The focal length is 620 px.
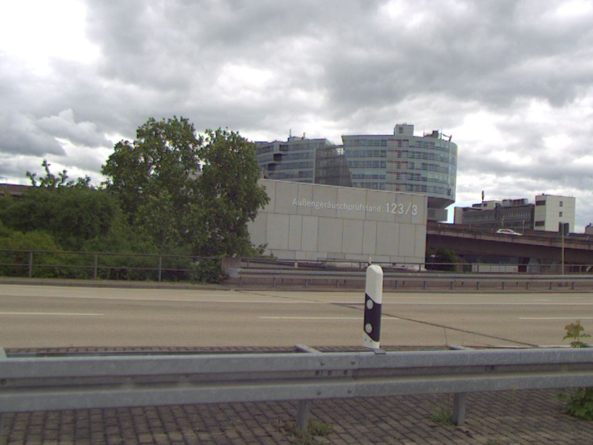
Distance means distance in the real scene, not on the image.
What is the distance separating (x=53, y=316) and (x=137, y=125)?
48.8m

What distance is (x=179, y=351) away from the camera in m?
6.62

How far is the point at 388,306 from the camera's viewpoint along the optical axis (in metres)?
14.2

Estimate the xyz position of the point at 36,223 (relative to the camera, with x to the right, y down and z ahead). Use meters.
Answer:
(-11.37, 0.05, 26.80)

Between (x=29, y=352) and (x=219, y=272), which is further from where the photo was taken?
(x=219, y=272)

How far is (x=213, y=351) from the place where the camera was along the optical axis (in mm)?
6852

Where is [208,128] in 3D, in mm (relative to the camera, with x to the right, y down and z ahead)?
(-8260, -8488, 58225)

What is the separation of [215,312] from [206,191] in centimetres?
4568

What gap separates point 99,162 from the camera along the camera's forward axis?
55579 millimetres

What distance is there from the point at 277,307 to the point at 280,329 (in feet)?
12.0

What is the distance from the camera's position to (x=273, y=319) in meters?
11.1

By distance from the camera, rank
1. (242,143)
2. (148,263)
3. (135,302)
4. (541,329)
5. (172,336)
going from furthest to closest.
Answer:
1. (242,143)
2. (148,263)
3. (135,302)
4. (541,329)
5. (172,336)

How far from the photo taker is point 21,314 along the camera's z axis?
9890 mm

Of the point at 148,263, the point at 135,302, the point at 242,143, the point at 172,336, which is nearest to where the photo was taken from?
the point at 172,336

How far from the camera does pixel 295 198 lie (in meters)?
78.8

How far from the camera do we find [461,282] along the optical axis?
28060 mm

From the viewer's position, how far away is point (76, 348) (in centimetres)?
664

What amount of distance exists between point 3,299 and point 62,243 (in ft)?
48.4

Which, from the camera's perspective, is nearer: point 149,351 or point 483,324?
point 149,351

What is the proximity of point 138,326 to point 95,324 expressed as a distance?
0.66 m

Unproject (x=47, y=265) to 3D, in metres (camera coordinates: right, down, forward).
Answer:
(-9.52, 1.58, 23.35)

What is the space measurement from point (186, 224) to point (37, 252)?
1148 inches

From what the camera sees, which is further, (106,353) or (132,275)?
(132,275)
